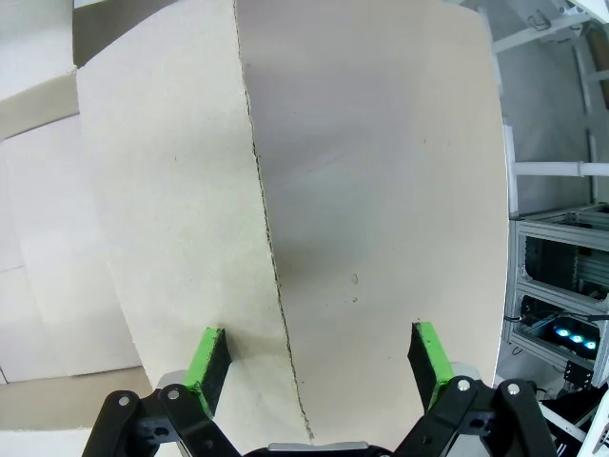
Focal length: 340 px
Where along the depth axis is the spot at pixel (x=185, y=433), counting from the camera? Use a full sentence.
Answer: By my estimate, the spot at pixel (x=185, y=433) is 78 mm from the camera.
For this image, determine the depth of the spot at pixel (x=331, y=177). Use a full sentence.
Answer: The spot at pixel (x=331, y=177) sits 318 mm from the camera.
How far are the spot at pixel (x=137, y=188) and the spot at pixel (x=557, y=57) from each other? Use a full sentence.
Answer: Taking depth into account, the spot at pixel (x=137, y=188) and the spot at pixel (x=557, y=57) are 2136 mm apart.
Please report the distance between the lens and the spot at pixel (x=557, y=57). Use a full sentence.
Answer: The distance between the camera and the spot at pixel (x=557, y=57) comes out to 1344 mm.
